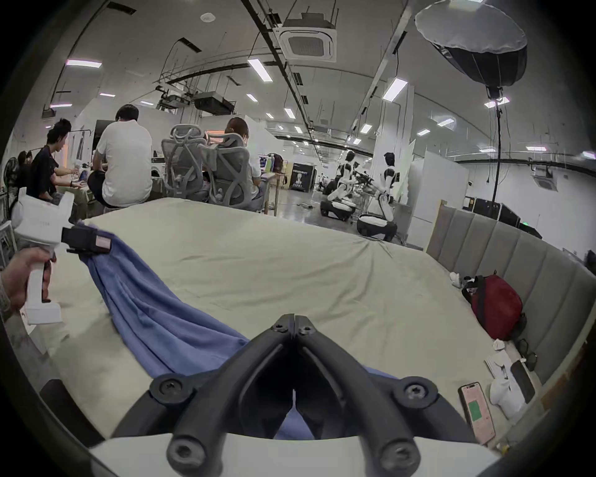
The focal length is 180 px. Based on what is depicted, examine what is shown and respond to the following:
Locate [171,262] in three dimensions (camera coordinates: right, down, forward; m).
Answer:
(-0.362, 0.067, 0.420)

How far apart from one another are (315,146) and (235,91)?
419.4cm

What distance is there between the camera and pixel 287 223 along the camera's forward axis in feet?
3.331

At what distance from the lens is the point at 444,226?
0.837 metres

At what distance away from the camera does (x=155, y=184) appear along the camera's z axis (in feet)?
5.565

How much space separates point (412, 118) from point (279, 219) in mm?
6398

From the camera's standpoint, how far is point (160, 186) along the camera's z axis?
5.670 feet

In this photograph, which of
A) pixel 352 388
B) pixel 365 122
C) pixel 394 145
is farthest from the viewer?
pixel 365 122

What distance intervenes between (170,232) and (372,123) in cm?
737.8

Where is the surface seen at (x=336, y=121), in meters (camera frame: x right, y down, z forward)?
(1.764, -5.282, 6.755)

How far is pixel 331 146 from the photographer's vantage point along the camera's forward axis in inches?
269.07

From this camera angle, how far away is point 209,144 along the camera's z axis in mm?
1210

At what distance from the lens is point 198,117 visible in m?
5.575

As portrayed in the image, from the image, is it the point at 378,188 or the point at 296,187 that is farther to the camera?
the point at 296,187

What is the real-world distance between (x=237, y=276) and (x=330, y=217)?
358.8 centimetres

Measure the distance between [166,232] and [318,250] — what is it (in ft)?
2.091

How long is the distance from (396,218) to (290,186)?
488.4 cm

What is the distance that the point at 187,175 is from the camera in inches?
59.01

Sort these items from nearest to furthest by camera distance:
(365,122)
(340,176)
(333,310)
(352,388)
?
(352,388) < (333,310) < (340,176) < (365,122)

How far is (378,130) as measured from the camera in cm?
497.5

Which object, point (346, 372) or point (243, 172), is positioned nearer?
point (346, 372)

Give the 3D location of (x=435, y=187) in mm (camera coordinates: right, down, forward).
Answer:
(2379, -895, 2382)

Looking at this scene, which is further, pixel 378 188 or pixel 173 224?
pixel 378 188
